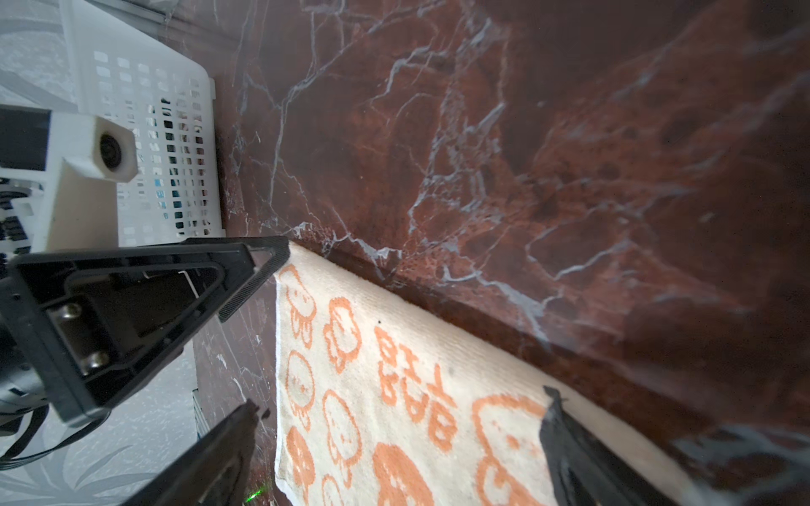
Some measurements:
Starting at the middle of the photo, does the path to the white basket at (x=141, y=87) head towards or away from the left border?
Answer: Towards
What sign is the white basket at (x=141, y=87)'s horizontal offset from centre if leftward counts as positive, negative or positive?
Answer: Positive
